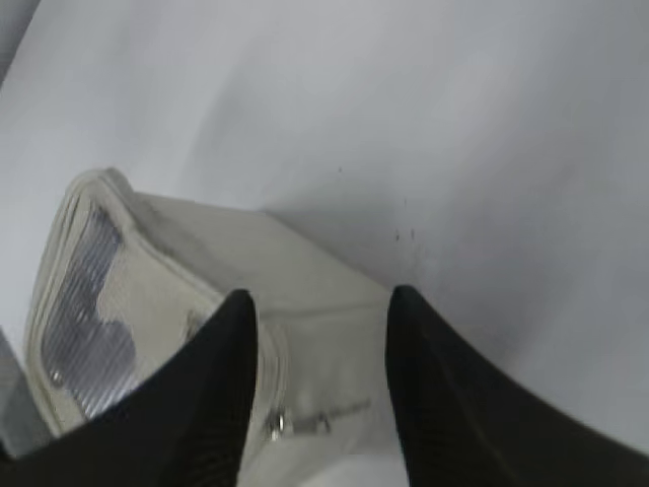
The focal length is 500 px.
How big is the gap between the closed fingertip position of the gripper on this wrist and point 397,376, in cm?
2.2

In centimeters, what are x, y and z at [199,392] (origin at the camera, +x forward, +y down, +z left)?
(7.7, 2.6, 2.0)

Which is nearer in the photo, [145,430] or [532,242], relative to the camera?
[145,430]

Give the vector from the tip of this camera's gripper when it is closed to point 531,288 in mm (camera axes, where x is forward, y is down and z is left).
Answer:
(148, 9, -112)

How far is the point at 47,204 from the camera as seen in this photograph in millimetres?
601

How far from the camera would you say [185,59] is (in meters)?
0.483

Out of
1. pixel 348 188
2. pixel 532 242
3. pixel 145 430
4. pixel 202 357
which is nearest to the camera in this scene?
pixel 145 430

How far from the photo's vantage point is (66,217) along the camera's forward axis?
0.927 feet

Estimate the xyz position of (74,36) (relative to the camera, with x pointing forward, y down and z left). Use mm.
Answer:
(617, -232, 310)

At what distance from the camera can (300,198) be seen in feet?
1.238

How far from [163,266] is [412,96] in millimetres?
198

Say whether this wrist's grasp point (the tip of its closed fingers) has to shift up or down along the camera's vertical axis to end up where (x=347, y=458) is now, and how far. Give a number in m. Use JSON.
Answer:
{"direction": "down", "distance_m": 0.119}

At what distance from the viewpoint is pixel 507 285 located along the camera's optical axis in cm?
27.7

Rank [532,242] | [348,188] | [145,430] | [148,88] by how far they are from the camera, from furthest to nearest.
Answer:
1. [148,88]
2. [348,188]
3. [532,242]
4. [145,430]

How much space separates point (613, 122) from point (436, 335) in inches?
8.74

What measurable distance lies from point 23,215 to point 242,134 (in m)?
0.379

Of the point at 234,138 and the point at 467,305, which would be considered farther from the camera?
the point at 234,138

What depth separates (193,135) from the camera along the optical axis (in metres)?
0.462

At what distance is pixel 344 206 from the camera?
0.353 metres

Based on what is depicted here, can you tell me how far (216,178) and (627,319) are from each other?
321 mm

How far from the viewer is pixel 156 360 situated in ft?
0.742

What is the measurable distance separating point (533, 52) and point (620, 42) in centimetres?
4.3

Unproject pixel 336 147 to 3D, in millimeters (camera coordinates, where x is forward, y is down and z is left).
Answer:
(364, -57, -7)

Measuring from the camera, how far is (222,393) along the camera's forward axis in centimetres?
8.8

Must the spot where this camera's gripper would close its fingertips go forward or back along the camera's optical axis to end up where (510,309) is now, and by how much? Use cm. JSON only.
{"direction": "forward", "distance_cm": 15.3}

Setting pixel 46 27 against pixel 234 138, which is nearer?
pixel 234 138

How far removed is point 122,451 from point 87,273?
0.227 meters
